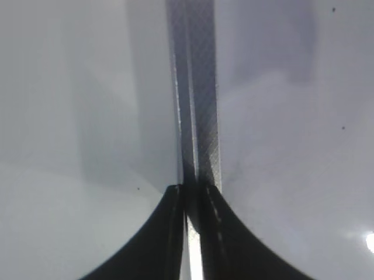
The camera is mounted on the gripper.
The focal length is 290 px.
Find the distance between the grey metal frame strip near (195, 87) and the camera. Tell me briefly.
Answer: Approximately 11.5 centimetres.
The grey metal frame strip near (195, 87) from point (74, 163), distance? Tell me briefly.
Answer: Roughly 6.5 centimetres.
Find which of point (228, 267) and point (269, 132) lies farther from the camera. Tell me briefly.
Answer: I think point (269, 132).
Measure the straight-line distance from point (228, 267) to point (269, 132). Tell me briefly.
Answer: Straight line: 7.7 centimetres.
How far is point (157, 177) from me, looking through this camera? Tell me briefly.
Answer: I'd estimate 13.3 centimetres.
